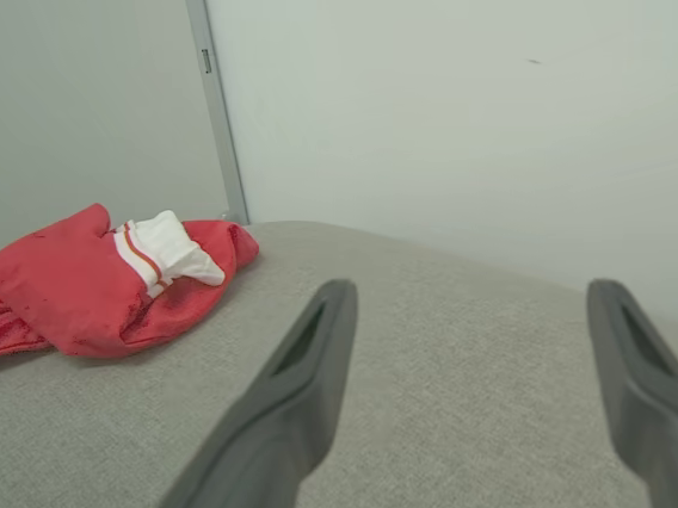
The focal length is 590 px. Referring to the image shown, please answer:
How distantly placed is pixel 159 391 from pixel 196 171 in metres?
0.71

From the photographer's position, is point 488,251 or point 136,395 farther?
point 488,251

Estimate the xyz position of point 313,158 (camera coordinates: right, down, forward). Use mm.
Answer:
(-34, -145, 910)

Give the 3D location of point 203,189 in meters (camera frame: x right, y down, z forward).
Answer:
(-0.222, -0.111, 1.064)

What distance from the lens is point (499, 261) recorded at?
691 mm

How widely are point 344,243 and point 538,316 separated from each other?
0.784 feet

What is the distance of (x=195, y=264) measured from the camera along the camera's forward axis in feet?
1.53

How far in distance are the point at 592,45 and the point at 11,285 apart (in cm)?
51.3

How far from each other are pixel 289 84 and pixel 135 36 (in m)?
0.23

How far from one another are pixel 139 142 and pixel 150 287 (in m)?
0.59

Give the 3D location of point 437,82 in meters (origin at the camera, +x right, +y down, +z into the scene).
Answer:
(0.116, -0.202, 0.680)

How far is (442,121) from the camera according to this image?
69.3 cm

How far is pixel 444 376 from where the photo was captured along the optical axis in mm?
344

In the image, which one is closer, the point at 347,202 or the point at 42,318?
the point at 42,318

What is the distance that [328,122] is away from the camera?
856mm

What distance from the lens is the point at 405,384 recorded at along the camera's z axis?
1.126ft

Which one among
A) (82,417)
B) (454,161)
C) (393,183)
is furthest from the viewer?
(393,183)

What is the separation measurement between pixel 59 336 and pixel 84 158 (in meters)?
0.57

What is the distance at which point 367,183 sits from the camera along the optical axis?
0.84 metres

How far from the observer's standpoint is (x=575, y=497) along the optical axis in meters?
0.24

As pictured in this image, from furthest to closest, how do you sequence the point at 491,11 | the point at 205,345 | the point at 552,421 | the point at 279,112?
the point at 279,112 > the point at 491,11 > the point at 205,345 > the point at 552,421

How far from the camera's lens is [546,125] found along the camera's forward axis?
0.58 m
